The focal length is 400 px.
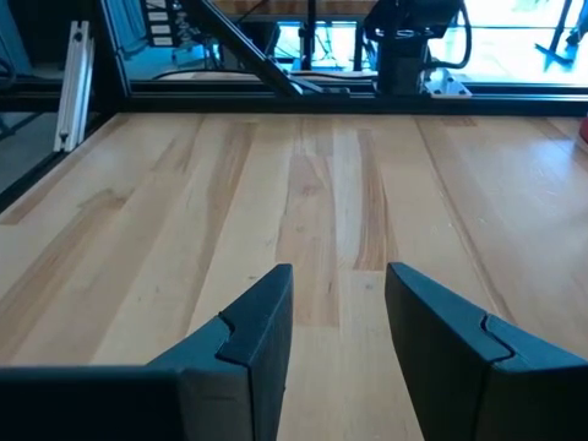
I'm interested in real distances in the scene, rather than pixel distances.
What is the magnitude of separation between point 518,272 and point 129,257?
266 mm

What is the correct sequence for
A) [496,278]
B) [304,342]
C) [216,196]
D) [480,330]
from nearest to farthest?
[480,330] → [304,342] → [496,278] → [216,196]

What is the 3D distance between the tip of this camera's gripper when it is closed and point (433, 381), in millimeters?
37

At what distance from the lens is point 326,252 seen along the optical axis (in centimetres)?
28.2

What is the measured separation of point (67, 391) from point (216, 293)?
22.1cm

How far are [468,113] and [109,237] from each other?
16.52 inches

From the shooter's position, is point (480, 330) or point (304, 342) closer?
point (480, 330)

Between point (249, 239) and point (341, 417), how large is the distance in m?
0.14

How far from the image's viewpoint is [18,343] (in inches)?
8.90

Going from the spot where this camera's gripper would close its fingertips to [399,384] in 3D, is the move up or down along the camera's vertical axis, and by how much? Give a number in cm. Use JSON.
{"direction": "down", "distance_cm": 6.4}

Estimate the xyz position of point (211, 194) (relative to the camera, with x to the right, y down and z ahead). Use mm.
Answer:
(-71, -23, 348)

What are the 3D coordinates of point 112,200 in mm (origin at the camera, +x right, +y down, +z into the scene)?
(-154, -17, 344)

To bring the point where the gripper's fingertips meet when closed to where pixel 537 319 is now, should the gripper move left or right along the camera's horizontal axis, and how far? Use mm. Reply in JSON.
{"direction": "right", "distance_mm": 128}

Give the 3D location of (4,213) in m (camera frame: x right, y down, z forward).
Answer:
(-0.233, -0.005, 0.330)

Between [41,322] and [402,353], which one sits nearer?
[402,353]

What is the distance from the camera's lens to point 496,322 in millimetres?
69

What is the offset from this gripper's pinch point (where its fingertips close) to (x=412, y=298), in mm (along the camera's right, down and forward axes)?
(10, -2, -25)

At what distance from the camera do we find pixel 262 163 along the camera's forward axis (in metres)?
0.39

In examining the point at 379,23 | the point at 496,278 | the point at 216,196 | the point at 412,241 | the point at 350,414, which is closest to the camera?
the point at 350,414

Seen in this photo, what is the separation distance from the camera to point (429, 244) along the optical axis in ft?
0.94

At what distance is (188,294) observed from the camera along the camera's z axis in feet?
0.83

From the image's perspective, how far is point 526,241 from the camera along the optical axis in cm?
28.5

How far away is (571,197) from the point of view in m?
0.33

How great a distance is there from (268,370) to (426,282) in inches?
1.61

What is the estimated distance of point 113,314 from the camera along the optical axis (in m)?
0.24

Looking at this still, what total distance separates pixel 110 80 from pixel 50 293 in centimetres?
32.2

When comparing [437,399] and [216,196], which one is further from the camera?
[216,196]
